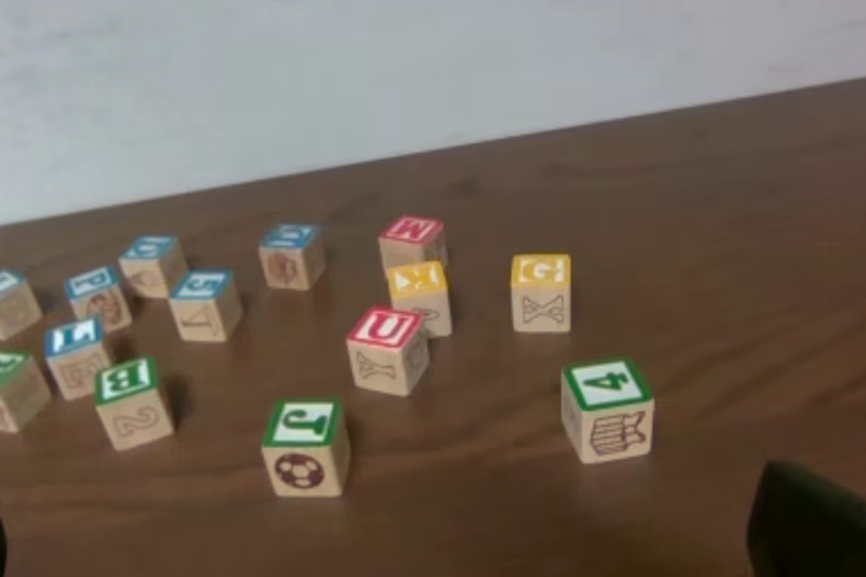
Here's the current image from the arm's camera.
On a mirror-reversed display of this view, which side of the block at pixel <608, 400> would the cube at pixel <132, 410> show up on, right or left? -> right
If a cursor moved straight across the picture from right to left, would it pass the block at pixel <608, 400> before the cube at pixel <132, 410>? -> yes
